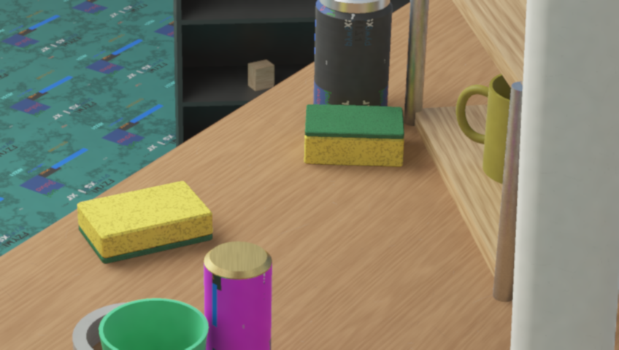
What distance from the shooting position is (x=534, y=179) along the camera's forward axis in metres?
1.00

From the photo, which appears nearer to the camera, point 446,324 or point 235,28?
point 446,324

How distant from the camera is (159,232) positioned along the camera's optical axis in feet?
4.97

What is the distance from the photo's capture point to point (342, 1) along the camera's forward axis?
1701 millimetres

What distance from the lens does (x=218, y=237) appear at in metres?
1.55

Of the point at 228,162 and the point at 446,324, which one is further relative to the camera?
the point at 228,162

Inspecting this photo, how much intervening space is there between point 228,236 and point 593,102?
0.65 metres

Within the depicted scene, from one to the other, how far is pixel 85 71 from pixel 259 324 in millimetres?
2250

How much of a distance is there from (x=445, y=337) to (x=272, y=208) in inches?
10.70

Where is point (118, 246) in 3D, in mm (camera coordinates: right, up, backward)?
(-176, -66, -1502)

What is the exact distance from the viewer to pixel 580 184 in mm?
983

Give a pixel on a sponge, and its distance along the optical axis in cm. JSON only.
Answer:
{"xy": [144, 222], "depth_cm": 151.6}

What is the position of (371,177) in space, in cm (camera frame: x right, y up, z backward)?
(6.3, -0.3, -166.7)

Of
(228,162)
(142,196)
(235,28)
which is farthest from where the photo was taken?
(235,28)

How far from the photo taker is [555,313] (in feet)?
3.36

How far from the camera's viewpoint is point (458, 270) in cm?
151.0

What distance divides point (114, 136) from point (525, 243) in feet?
7.31

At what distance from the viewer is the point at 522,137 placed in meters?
1.01
